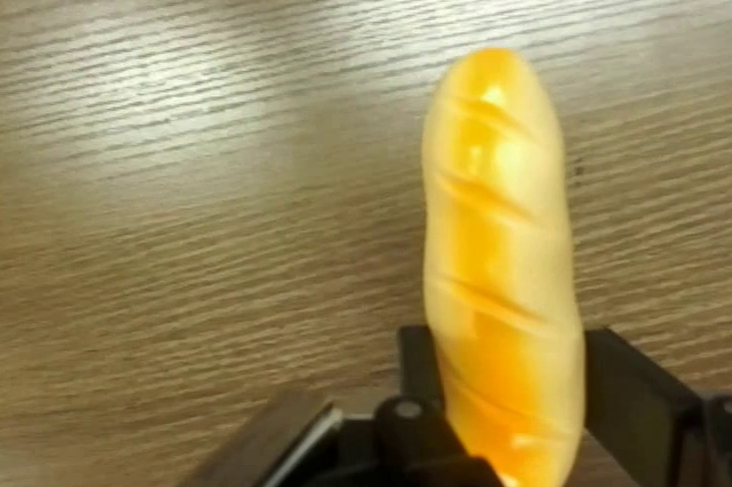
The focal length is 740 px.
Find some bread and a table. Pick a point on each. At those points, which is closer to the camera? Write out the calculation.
Bread: at (497, 225), depth ≈ 15.9 cm
Table: at (147, 256), depth ≈ 24.5 cm
Comparison: 15.9 < 24.5
Answer: bread
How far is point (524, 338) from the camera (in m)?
0.158
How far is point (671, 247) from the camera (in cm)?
23.7
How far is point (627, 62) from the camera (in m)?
0.234
